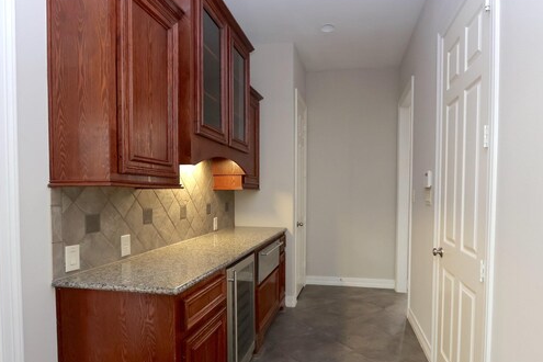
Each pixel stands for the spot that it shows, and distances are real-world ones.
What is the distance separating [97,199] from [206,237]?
1237mm

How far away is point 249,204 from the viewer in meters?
3.72

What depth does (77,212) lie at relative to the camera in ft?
5.46

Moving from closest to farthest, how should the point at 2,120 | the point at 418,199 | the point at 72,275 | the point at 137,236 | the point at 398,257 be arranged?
the point at 2,120, the point at 72,275, the point at 137,236, the point at 418,199, the point at 398,257

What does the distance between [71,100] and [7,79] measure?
222 mm

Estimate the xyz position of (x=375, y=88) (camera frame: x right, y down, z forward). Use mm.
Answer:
(1407, -1235, 4411)

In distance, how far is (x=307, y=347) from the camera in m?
2.68

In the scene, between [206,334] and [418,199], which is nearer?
[206,334]

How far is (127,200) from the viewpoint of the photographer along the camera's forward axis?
6.61 feet

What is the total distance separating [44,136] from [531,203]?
1.95 meters

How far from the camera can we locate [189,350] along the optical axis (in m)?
1.48

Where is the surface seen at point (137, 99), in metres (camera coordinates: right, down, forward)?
(-0.61, -0.37, 1.56)

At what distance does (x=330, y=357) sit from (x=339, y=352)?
0.11 metres

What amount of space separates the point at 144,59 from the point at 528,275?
184 cm

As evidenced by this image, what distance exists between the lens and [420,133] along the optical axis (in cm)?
292

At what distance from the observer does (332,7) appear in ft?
9.70

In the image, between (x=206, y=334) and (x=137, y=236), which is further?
(x=137, y=236)

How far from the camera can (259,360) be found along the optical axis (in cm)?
247

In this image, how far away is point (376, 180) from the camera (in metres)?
4.38

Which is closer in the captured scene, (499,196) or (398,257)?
(499,196)

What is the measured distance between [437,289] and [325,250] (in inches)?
89.9

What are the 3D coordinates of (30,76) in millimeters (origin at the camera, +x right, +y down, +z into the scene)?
(-991, -428, 1437)

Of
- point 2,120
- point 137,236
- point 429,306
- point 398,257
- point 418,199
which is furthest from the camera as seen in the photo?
point 398,257
